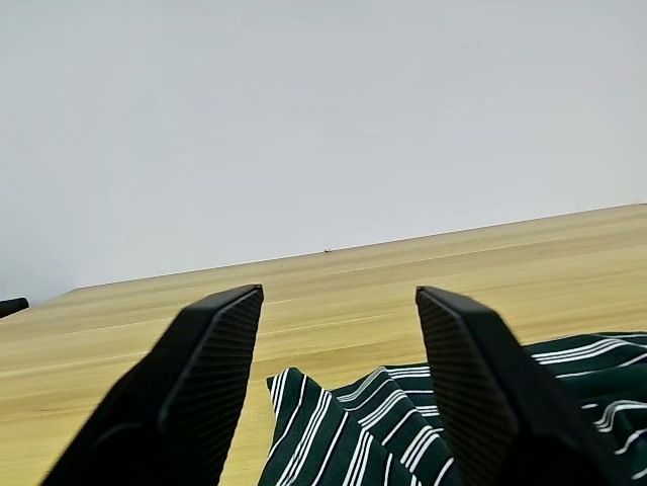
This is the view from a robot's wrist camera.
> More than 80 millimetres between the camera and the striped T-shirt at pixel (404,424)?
yes
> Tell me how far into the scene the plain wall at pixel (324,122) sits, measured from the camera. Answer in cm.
71.5 centimetres
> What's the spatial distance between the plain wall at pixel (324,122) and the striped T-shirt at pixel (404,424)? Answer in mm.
675 millimetres
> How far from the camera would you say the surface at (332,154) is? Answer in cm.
73.6 centimetres
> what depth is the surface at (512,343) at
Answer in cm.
6.3 centimetres
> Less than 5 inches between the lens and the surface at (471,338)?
yes
